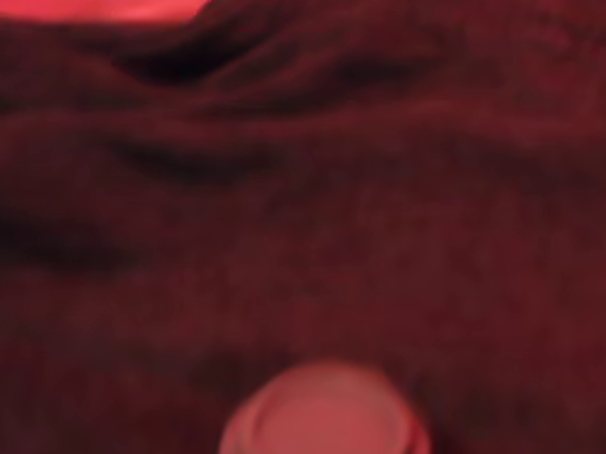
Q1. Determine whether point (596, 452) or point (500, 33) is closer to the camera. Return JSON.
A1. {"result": "point (596, 452)"}

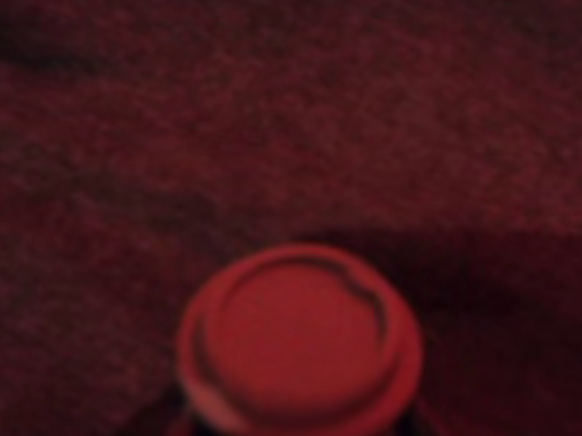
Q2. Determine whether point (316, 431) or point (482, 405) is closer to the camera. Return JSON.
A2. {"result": "point (316, 431)"}

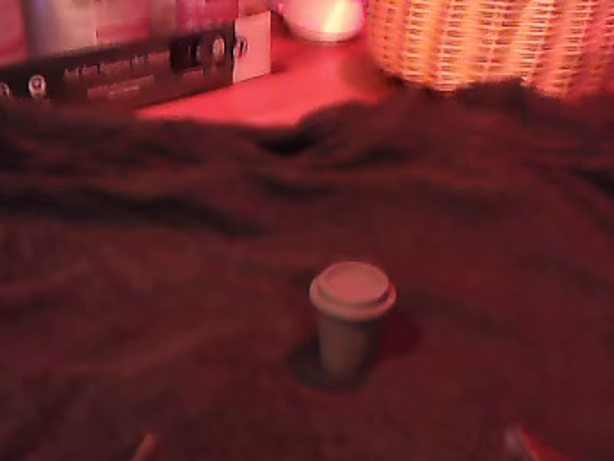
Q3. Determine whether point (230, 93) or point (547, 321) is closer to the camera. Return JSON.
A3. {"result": "point (547, 321)"}

